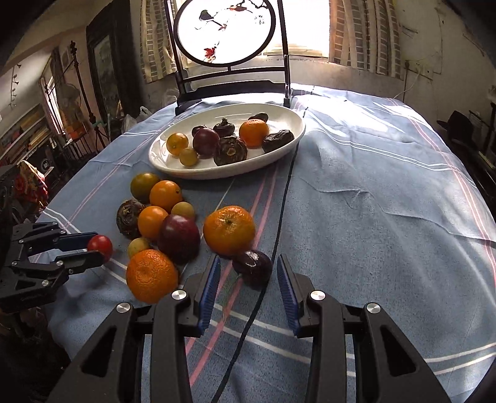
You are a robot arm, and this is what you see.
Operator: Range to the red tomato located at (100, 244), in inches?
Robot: 5.7
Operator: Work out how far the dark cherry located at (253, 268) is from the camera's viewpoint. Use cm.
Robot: 12.9
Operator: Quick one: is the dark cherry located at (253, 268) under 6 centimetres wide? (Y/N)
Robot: Y
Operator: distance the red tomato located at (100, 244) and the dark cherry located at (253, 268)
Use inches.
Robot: 6.0
